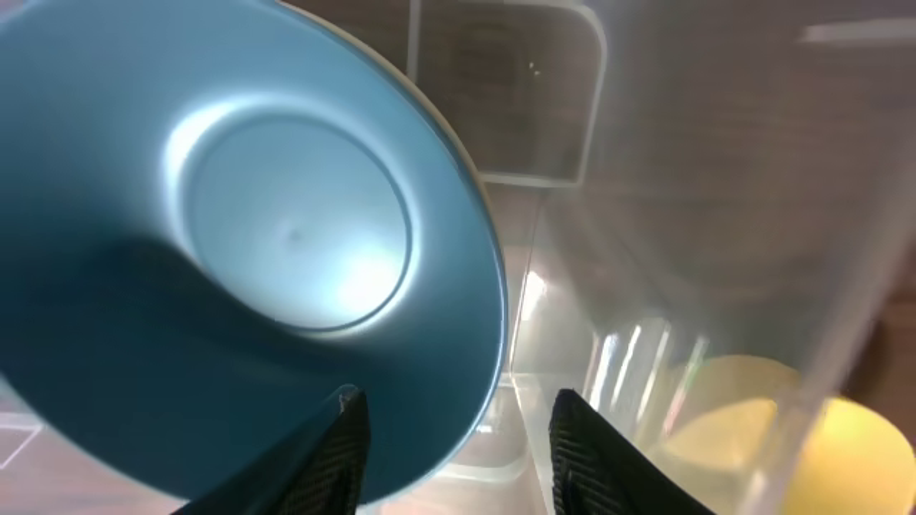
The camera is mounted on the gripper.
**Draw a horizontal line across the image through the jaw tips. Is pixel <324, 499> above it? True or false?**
False.

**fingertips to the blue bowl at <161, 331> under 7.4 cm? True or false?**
False.

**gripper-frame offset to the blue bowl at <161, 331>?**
11.7 cm to the left / 3.3 cm down / 8.2 cm forward.

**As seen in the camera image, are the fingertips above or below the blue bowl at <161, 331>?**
Below.

